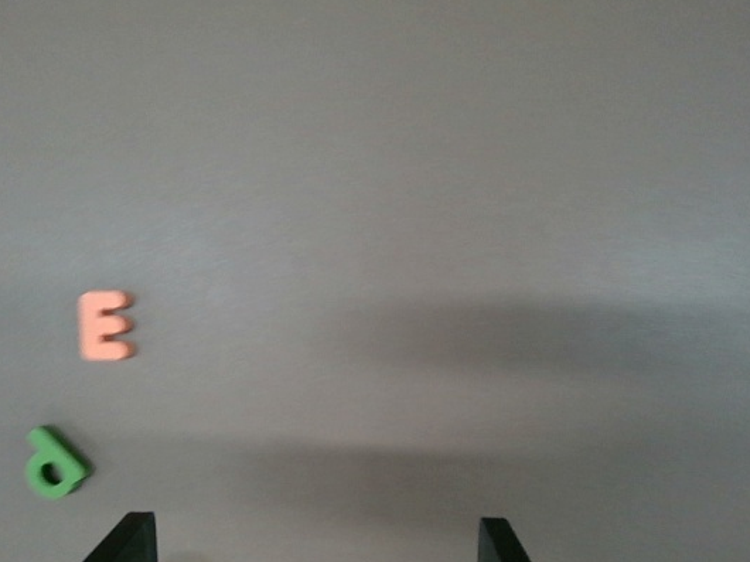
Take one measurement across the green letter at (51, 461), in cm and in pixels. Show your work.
True size ≈ 2.7 cm
Edges: (28, 483), (70, 444)
Apparent size = √((70 − 28)² + (483 − 444)²) = 57 px
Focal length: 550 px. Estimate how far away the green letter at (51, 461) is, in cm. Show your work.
Distance = focal length × true size ÷ apparent size = 550 × 2.7 ÷ 57 = 26.1 cm
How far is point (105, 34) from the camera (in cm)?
24.9
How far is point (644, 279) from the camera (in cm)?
24.8
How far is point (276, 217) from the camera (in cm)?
25.2
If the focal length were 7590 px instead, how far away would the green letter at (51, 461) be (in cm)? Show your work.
Distance = focal length × true size ÷ apparent size = 7590 × 2.7 ÷ 57 = 359.5 cm
